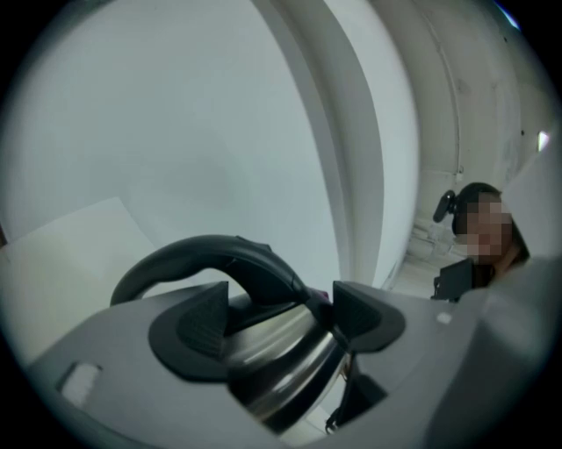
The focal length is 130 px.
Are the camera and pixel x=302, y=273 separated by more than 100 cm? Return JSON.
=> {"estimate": false}
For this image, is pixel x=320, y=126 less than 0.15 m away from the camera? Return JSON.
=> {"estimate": false}
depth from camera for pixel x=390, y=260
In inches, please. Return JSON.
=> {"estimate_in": 29.6}
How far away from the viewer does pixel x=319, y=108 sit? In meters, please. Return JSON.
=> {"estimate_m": 0.346}
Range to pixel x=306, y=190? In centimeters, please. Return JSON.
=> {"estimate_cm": 39.9}
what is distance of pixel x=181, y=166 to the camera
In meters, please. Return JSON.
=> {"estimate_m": 0.243}
